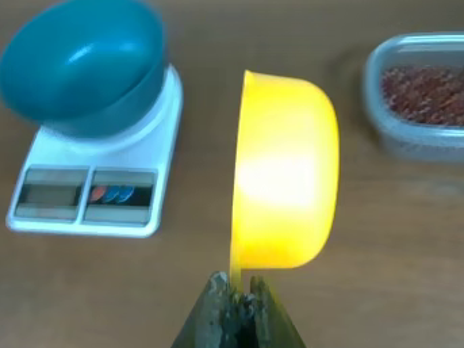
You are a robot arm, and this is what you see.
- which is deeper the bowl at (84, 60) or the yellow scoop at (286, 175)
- the bowl
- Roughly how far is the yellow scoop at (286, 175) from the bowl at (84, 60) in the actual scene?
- 45.6 cm
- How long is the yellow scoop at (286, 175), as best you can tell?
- 4.7 cm
